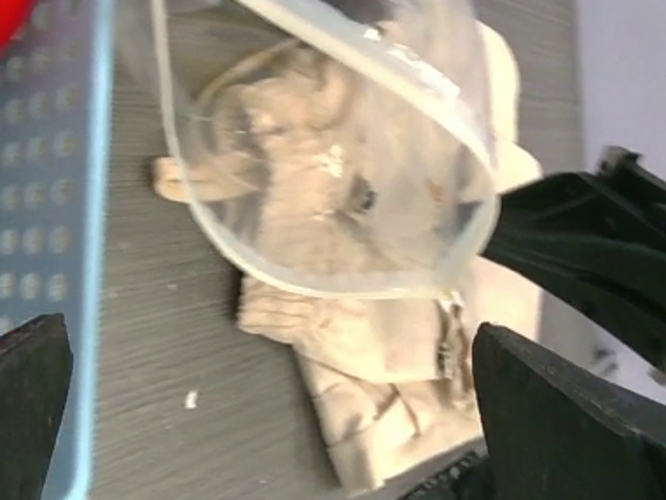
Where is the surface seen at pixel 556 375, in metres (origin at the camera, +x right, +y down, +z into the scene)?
(0.035, 0.020, 0.111)

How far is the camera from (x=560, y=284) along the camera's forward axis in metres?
0.334

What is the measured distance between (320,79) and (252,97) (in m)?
0.043

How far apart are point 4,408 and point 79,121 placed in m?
0.114

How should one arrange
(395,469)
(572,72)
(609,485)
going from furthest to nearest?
(572,72) > (395,469) > (609,485)

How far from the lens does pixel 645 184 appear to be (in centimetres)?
34.6

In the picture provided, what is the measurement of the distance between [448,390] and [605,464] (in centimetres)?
38.3

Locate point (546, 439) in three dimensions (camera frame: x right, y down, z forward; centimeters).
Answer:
(3.3, 3.0, 11.0)

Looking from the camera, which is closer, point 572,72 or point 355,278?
point 355,278

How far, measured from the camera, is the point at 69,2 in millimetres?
205

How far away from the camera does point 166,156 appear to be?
0.323m

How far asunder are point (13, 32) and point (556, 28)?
2.102 ft

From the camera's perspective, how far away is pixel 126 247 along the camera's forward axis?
1.006ft

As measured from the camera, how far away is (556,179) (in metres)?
0.360

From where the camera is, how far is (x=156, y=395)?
0.318 meters

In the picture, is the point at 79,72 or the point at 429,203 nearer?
the point at 79,72

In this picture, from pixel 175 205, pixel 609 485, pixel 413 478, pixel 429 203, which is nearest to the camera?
pixel 609 485

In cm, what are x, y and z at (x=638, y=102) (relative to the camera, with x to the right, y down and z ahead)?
(34.5, -16.7, 80.0)

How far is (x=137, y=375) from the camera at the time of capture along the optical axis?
0.310 meters

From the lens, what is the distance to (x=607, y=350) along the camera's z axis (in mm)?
857

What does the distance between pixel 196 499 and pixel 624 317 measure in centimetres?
22.2

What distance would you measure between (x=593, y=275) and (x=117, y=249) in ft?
0.722

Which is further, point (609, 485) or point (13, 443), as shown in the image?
point (13, 443)
